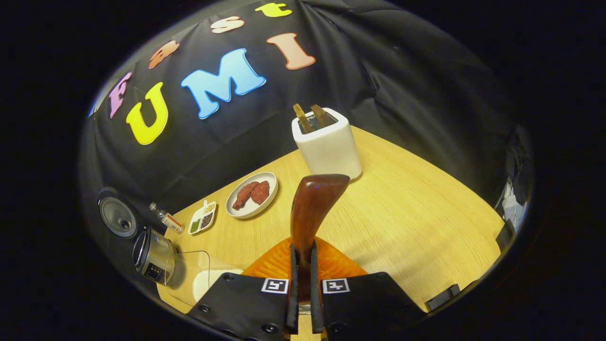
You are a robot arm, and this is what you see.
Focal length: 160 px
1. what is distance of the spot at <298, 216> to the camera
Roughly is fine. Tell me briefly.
9 cm from the camera.
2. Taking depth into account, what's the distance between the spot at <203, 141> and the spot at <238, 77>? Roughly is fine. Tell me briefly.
Close to 41 cm.
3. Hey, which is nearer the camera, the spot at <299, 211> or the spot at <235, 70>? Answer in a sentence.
The spot at <299, 211> is nearer the lens.
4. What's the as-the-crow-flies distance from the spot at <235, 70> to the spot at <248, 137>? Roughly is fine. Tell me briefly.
Around 43 cm.
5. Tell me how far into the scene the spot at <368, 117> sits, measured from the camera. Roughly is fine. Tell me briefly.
Estimated at 82 cm.
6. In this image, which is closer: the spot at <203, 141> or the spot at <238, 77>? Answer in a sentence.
The spot at <238, 77> sits closer.
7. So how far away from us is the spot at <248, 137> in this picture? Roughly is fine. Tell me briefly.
73 cm from the camera.
